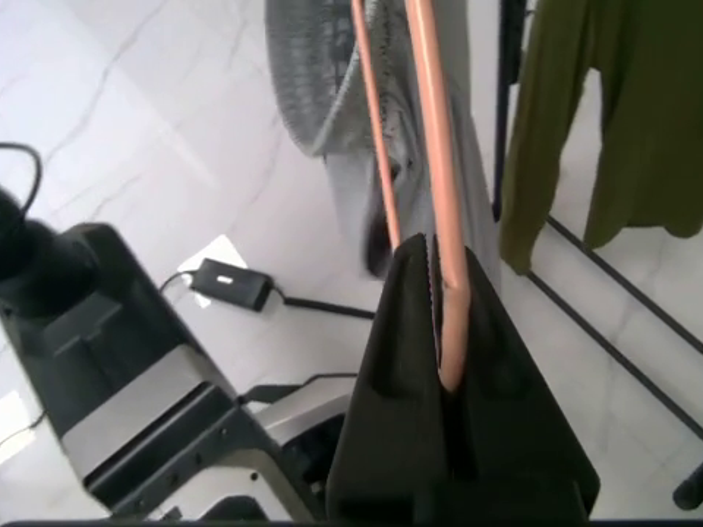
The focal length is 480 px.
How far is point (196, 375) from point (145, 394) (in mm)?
50

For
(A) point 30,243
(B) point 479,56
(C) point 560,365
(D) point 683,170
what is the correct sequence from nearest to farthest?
(A) point 30,243
(D) point 683,170
(C) point 560,365
(B) point 479,56

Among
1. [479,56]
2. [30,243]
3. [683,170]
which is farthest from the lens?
[479,56]

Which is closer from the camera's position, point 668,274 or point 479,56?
point 668,274

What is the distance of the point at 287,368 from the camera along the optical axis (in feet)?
3.847

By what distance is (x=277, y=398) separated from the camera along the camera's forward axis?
900mm

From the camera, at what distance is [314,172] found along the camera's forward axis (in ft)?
4.658

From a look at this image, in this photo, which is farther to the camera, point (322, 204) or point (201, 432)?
point (322, 204)

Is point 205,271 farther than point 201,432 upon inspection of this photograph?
Yes

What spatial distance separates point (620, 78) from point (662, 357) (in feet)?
2.525

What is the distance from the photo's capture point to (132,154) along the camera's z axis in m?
1.588

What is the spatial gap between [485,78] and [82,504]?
1.562m

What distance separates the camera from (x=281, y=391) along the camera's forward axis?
90.6 centimetres

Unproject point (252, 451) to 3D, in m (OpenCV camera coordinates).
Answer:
(-0.091, 0.174, 0.443)

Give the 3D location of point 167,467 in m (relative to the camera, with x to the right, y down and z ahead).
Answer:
(-0.169, 0.188, 0.447)

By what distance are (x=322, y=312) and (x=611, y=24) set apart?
920mm

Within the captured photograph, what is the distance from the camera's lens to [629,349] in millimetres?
1018

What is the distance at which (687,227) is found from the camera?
2.213ft

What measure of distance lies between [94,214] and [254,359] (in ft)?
2.394

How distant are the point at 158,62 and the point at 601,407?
5.949 feet

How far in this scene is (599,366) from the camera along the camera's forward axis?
1025 mm

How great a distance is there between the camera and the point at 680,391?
37.81 inches

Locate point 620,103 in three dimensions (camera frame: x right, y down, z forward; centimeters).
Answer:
(30.2, -18.1, 50.4)
